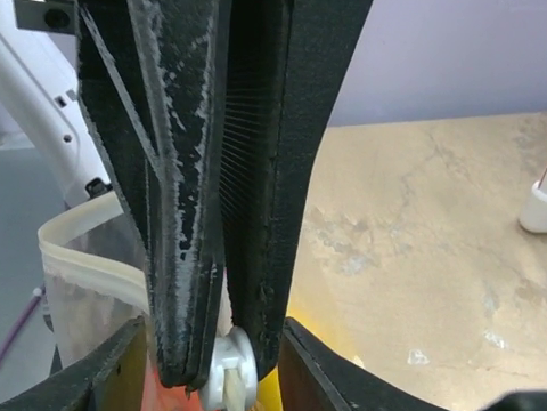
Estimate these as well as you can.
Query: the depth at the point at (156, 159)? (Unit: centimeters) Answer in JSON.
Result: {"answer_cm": 8.8}
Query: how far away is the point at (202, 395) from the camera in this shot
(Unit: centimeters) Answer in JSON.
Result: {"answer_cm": 8.8}
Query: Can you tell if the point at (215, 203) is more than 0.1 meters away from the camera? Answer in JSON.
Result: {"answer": false}
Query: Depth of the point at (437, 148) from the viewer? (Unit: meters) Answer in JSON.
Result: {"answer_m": 0.626}
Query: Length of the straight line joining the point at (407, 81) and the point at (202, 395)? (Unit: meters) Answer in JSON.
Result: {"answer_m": 0.639}
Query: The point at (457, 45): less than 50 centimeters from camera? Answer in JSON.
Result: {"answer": false}
